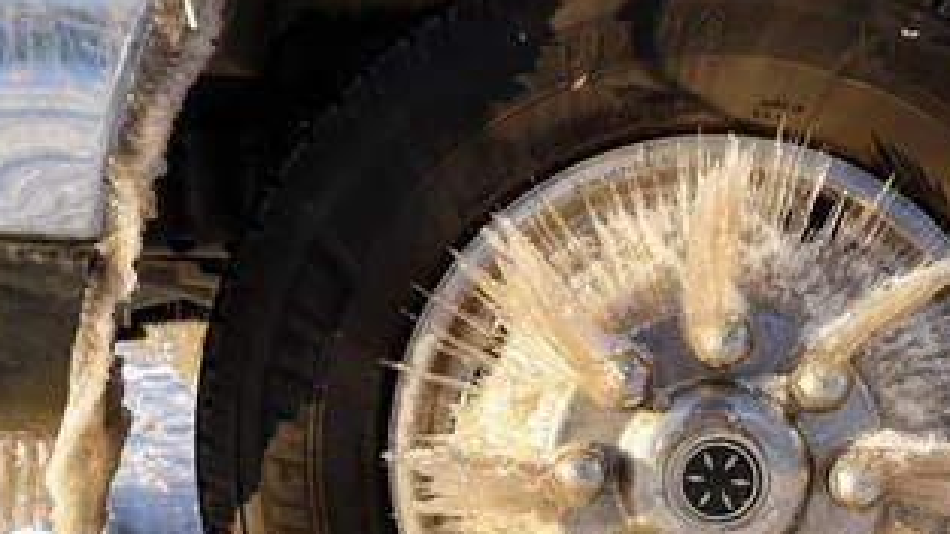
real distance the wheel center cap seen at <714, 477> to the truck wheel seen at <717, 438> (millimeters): 29
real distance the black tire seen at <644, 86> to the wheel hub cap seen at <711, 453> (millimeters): 294
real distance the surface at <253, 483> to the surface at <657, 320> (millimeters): 345
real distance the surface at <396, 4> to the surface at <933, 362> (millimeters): 571
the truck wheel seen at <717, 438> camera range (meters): 1.22
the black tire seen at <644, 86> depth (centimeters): 128
